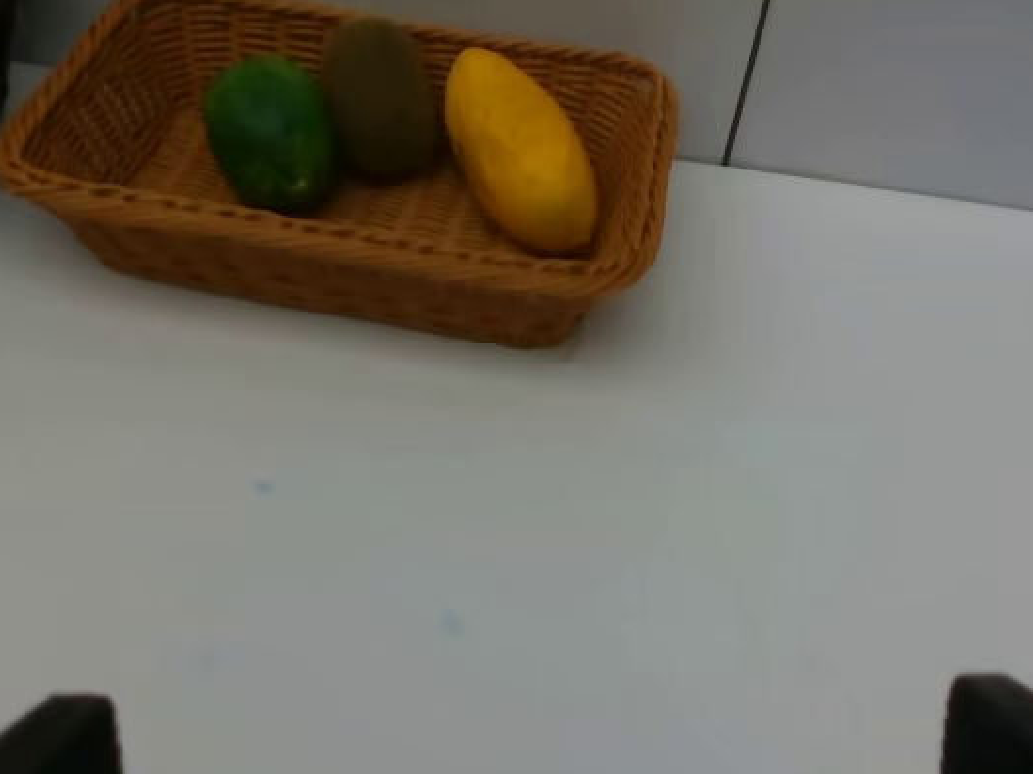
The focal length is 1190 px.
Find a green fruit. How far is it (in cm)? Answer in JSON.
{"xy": [271, 142], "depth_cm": 57.6}
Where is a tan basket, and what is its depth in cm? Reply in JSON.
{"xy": [106, 147], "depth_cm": 60.4}
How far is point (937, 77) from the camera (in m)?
0.624
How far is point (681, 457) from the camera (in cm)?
52.6
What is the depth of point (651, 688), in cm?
44.5
